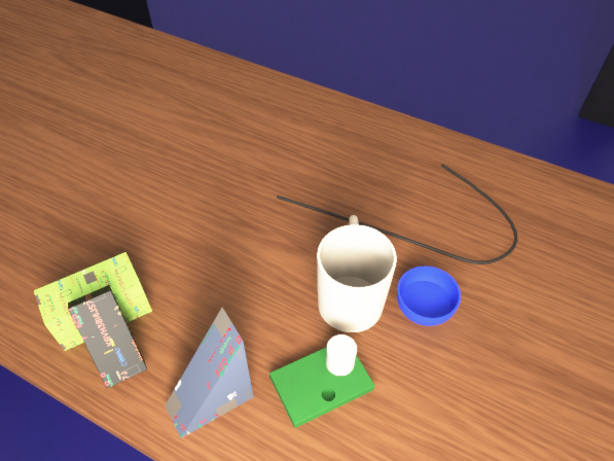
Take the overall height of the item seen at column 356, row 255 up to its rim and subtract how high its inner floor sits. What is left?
Approx. 10.0 cm.
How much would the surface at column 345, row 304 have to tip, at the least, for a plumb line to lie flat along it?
Approx. 2°.
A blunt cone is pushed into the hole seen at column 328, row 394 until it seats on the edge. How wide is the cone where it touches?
Approx. 1.5 cm.
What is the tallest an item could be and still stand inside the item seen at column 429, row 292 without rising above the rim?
Approx. 2.3 cm.
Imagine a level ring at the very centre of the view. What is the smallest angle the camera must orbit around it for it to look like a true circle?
Approx. 37°.
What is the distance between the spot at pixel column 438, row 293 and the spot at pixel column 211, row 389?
Approx. 31.2 cm.
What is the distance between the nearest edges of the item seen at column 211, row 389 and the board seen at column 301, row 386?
Approx. 2.6 cm.
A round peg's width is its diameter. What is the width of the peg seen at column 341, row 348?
Approx. 3.3 cm.
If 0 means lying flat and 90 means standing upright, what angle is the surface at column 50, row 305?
Approx. 0°.
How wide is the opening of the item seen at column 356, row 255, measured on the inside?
Approx. 8.1 cm.
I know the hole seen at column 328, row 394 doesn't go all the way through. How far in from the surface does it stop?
Approx. 0.8 cm.
